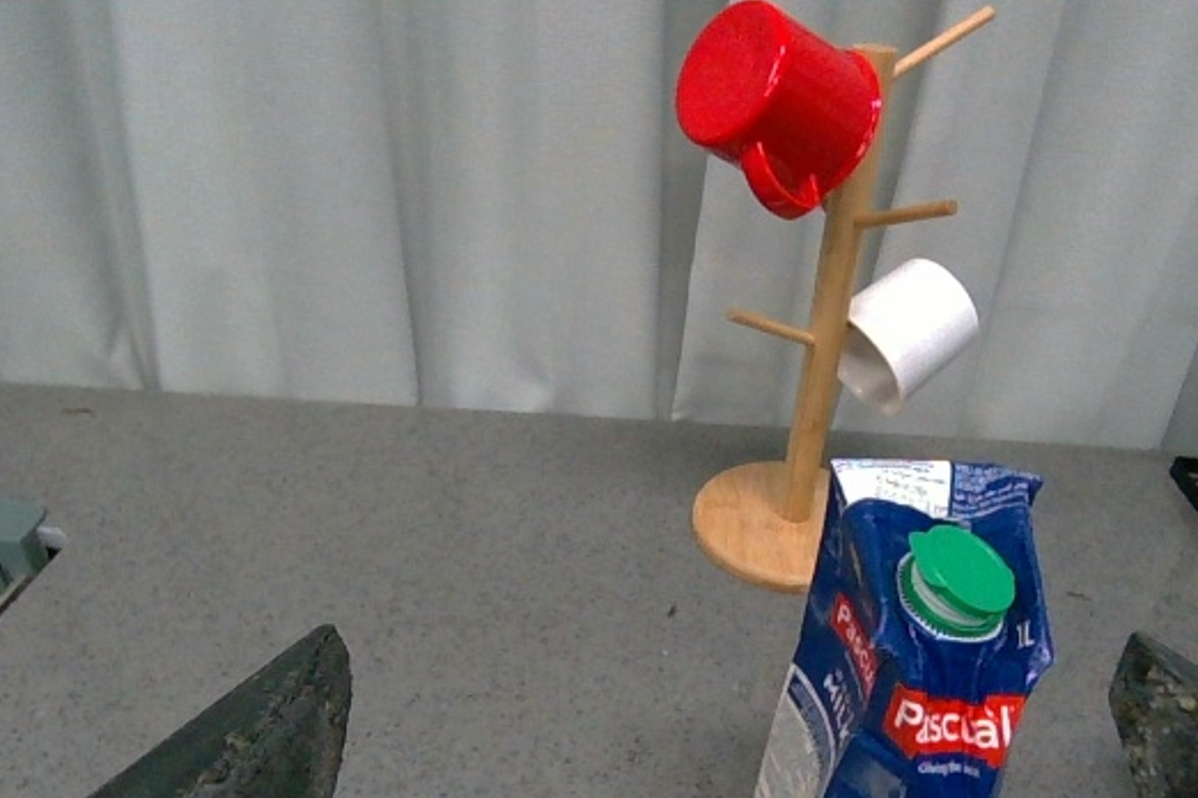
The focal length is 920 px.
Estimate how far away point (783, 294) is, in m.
0.64
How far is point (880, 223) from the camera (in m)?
0.46
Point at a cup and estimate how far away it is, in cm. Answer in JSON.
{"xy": [781, 102], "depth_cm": 38.8}
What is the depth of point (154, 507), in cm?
58.1
